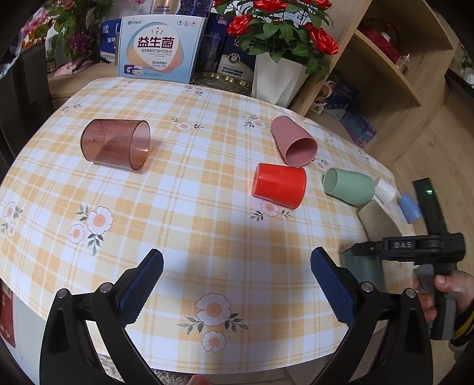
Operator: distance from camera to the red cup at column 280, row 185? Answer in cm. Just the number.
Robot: 24.1
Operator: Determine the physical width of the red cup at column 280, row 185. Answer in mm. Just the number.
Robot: 73
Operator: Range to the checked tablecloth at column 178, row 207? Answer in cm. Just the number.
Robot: 22.8
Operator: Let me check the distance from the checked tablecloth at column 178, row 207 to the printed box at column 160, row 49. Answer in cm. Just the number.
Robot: 51.5
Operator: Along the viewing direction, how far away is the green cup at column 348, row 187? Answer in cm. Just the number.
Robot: 30.3
